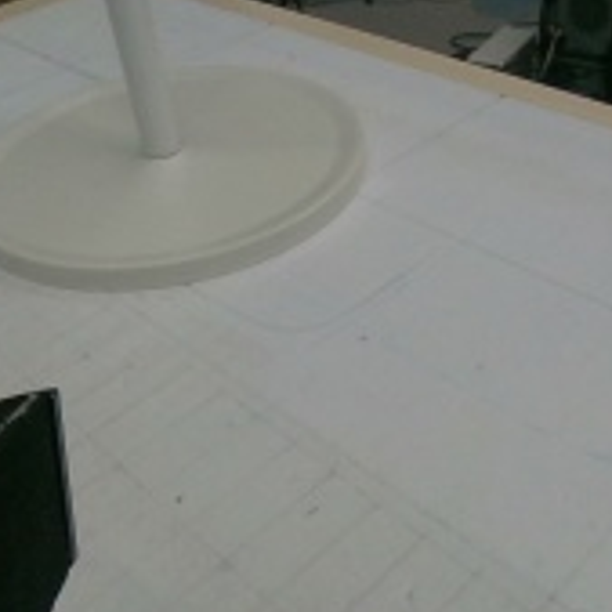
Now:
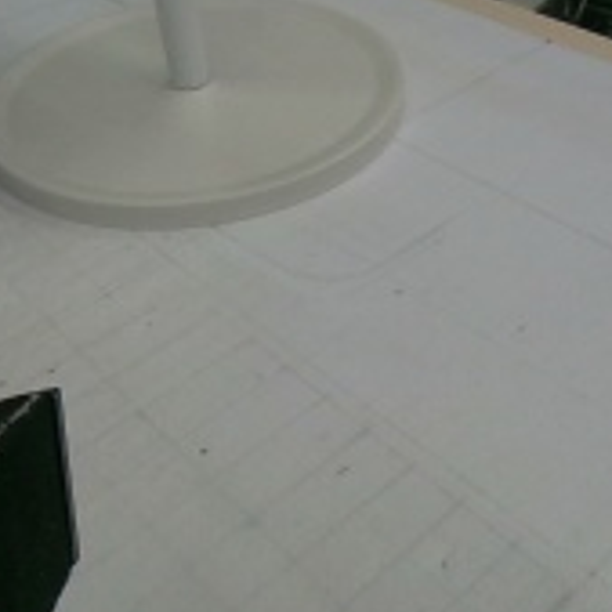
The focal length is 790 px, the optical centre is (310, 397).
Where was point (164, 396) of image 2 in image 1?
[141, 448]
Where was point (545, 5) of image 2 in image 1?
[511, 59]
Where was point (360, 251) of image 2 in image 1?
[326, 302]
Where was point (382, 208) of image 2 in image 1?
[346, 260]
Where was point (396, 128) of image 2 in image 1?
[359, 184]
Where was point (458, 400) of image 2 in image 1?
[421, 438]
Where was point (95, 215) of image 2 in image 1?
[74, 279]
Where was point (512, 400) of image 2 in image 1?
[473, 435]
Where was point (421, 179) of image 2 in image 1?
[384, 231]
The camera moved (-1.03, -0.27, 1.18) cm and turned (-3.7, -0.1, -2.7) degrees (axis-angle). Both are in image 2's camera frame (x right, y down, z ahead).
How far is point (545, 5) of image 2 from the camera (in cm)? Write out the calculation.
Match in image 1: (511, 59)
Lens distortion: small
Corrected for the turn = (511, 59) rotated by (3.7, 0.1, 2.7) degrees = (536, 7)
Disparity in x = 536 - 545 = -9 px, too small to triangulate
Estimated depth: about 162.0 cm
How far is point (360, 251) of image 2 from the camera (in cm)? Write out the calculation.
Match in image 1: (326, 302)
Lens distortion: small
Corrected for the turn = (326, 302) rotated by (3.7, 0.1, 2.7) degrees = (333, 251)
Disparity in x = 333 - 360 = -27 px
Pixels from centre = 333 - 310 = 23 px
Depth = (focal length * move right - pixels from centre * move ahead) / disparity = (790 * (-1.03) - 23 * 1.18) / (-27) = (-813.7 - 27.14) / (-27) = -840.84 / (-27) = 31.1 cm
